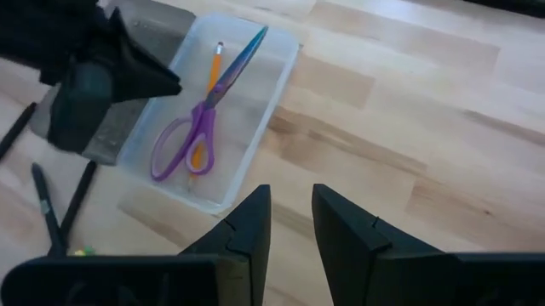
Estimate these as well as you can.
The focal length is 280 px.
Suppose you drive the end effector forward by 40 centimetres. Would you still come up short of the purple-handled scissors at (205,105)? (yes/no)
no
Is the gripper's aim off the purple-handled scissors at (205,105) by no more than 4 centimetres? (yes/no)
no
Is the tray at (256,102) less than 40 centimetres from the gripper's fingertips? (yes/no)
yes
